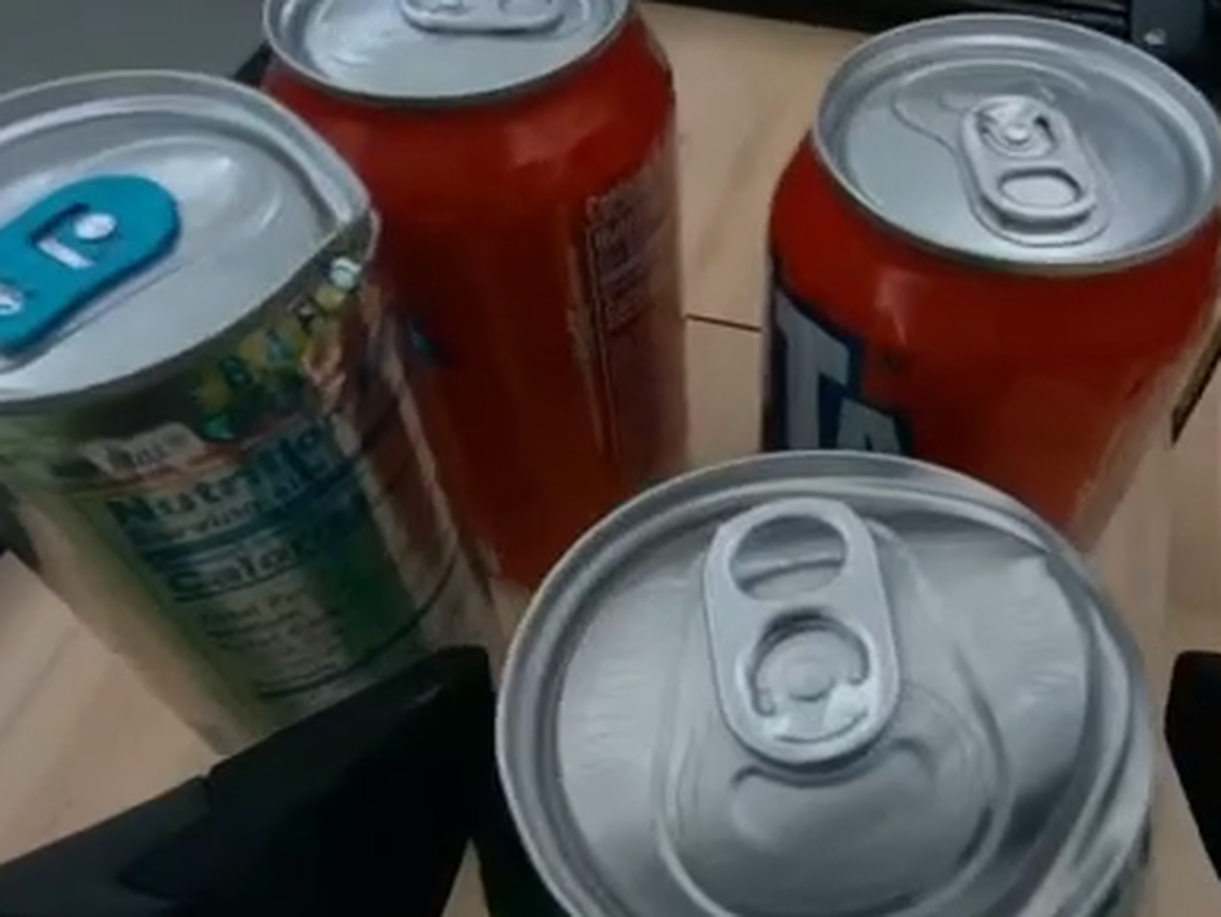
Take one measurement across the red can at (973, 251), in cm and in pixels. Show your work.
Real size ~ 5.8 cm
Edge pixels: (779, 193), (1207, 322)
Size in the image = sqrt((1207 - 779)**2 + (322 - 193)**2) = 447 px
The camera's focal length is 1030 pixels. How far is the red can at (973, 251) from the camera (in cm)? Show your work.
Depth = focal length * real size / size in the image = 1030 * 5.8 / 447 = 13.4 cm
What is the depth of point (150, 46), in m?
1.828
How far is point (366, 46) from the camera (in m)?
0.142
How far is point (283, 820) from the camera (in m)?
0.067
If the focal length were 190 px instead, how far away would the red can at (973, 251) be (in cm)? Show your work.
Depth = focal length * real size / size in the image = 190 * 5.8 / 447 = 2.5 cm
